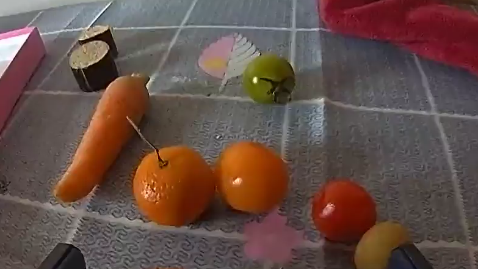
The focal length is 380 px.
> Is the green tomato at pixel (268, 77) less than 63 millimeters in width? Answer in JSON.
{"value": true}
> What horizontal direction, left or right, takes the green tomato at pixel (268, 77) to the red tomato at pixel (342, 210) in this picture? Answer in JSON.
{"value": "right"}
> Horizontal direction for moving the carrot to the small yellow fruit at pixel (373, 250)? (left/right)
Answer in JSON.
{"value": "right"}
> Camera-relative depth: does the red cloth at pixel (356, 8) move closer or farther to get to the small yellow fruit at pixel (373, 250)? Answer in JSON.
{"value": "closer"}
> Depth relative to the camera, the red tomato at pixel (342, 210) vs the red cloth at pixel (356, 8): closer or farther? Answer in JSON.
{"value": "closer"}
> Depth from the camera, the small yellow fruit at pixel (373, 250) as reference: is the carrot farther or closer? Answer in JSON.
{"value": "farther"}
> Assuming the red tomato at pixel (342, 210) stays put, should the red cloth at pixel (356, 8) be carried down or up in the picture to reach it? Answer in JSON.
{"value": "down"}
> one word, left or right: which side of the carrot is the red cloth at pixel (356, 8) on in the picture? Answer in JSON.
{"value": "right"}
